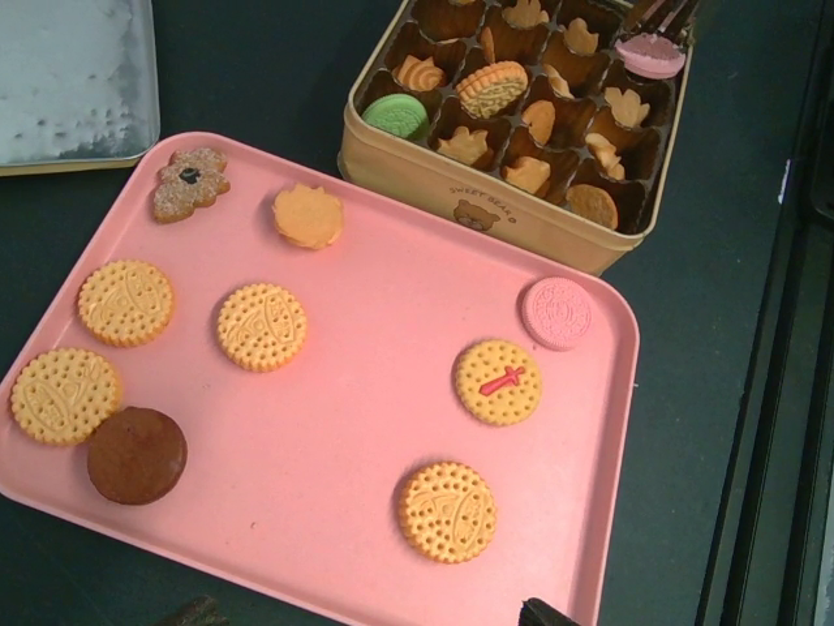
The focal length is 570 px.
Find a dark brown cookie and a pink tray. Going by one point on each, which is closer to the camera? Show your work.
Dark brown cookie: at (136, 444), depth ≈ 26.0 cm
Pink tray: at (313, 433), depth ≈ 29.0 cm
Depths: 26.0 < 29.0
Closer: dark brown cookie
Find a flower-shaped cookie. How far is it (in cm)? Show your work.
Location: (193, 181)
Edge pixels: (158, 188), (228, 180)
Apparent span = √((228 - 158)² + (188 - 180)²) = 70 px
Physical span ≈ 3.9 cm
Depth = focal length × physical span / apparent span = 570 × 3.9 / 70 = 31.8 cm
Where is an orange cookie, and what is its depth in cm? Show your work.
Location: (447, 502)
Edge pixels: (446, 462), (446, 562)
Apparent span = 562 - 462 = 100 px
Physical span ≈ 4.7 cm
Depth = focal length × physical span / apparent span = 570 × 4.7 / 100 = 26.8 cm
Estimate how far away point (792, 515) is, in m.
0.313
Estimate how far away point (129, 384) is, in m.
0.285
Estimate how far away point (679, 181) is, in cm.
39.1
